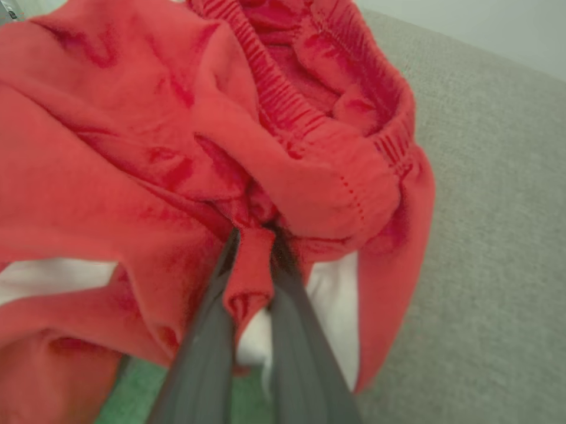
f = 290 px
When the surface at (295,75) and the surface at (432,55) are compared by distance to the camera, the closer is the surface at (295,75).
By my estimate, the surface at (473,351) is 9 cm from the camera.
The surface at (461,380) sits 9 cm from the camera.
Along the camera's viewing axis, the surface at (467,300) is 10 cm out.
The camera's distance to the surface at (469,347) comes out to 9 cm.
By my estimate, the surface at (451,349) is 9 cm from the camera.
